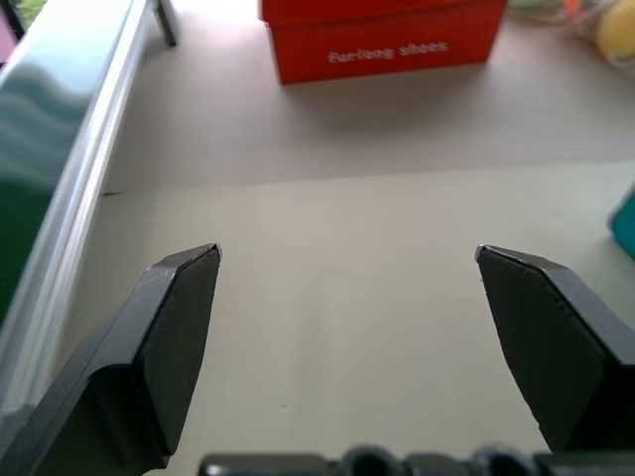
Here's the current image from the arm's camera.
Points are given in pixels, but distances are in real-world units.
### Next, the distance between the spot at x=198, y=340 and the spot at x=540, y=270.
7.3 cm.

### What's the range from the camera to the spot at x=186, y=301?
7.8 cm.

### Camera distance of the spot at x=84, y=187?
19.4 cm.

### How far apart are the spot at x=273, y=26 and the spot at x=584, y=234 in real space, point to point?
27.7 cm.

